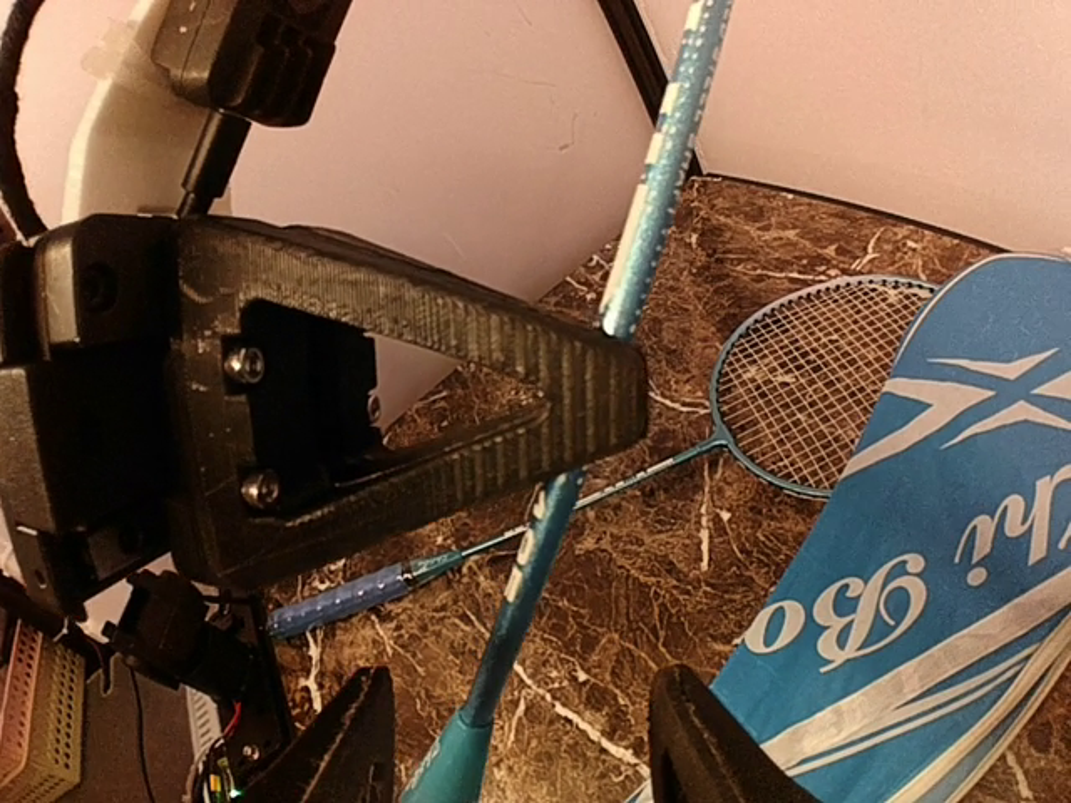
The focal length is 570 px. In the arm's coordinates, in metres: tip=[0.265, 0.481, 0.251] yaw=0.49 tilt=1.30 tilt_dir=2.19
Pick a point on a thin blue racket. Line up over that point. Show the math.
Thin blue racket: pixel (447, 777)
Spot straight below the gripper: (719, 800)
Error right in the picture ≈ -0.030 m
Error up in the picture ≈ -0.010 m, ignoring height (the point only appears above the landing spot because of the viewpoint)
Picture right, in the arm's axes = (cos(yaw), sin(yaw)) = (cos(0.49), sin(0.49)) = (0.882, 0.471)
Picture up, in the arm's axes = (-sin(yaw), cos(yaw)) = (-0.471, 0.882)
Move = error right * picture right + error up * picture up = -0.030 * (0.882, 0.471) + (-0.010) * (-0.471, 0.882) = (-0.022, -0.023) m
Goal = tip + move = (0.265, 0.481) + (-0.022, -0.023) = (0.243, 0.458) m
Distance to move = sqrt((-0.022)^2 + (-0.023)^2) = 0.032 m
Lined up before moving (within 0.02 m)? 0.032 >= 0.02, so no
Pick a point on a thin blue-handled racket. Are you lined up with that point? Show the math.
Thin blue-handled racket: pixel (800, 368)
Spot straight below the gripper: (719, 800)
Error right in the picture ≈ 0.126 m
Error up in the picture ≈ 0.282 m
Picture right, in the arm's axes = (cos(yaw), sin(yaw)) = (cos(0.49), sin(0.49)) = (0.882, 0.471)
Picture up, in the arm's axes = (-sin(yaw), cos(yaw)) = (-0.471, 0.882)
Move = error right * picture right + error up * picture up = 0.126 * (0.882, 0.471) + 0.282 * (-0.471, 0.882) = (-0.022, 0.308) m
Goal = tip + move = (0.265, 0.481) + (-0.022, 0.308) = (0.243, 0.789) m
Distance to move = sqrt((-0.022)^2 + 0.308^2) = 0.309 m
Lined up (within 0.02 m)? 0.309 >= 0.02, so no
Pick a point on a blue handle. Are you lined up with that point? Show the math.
Blue handle: pixel (380, 586)
Spot straight below the gripper: (719, 800)
Error right in the picture ≈ -0.230 m
Error up in the picture ≈ 0.184 m
Picture right, in the arm's axes = (cos(yaw), sin(yaw)) = (cos(0.49), sin(0.49)) = (0.882, 0.471)
Picture up, in the arm's axes = (-sin(yaw), cos(yaw)) = (-0.471, 0.882)
Move = error right * picture right + error up * picture up = -0.230 * (0.882, 0.471) + 0.184 * (-0.471, 0.882) = (-0.290, 0.054) m
Goal = tip + move = (0.265, 0.481) + (-0.290, 0.054) = (-0.025, 0.535) m
Distance to move = sqrt((-0.290)^2 + 0.054^2) = 0.295 m
Lined up (within 0.02 m)? 0.295 >= 0.02, so no
